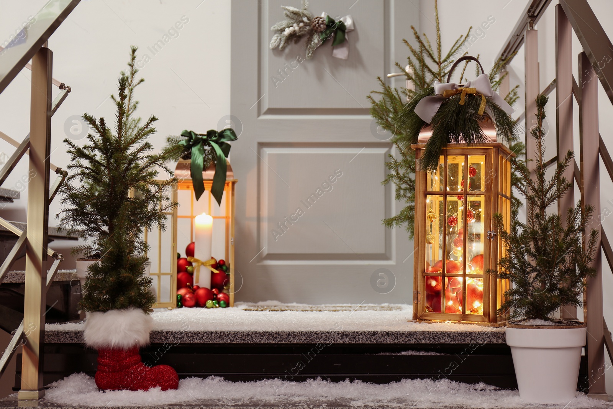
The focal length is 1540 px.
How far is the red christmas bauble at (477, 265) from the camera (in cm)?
447.4
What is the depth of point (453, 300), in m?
4.497
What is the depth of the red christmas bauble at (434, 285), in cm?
451.3
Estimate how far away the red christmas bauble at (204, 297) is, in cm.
514.2
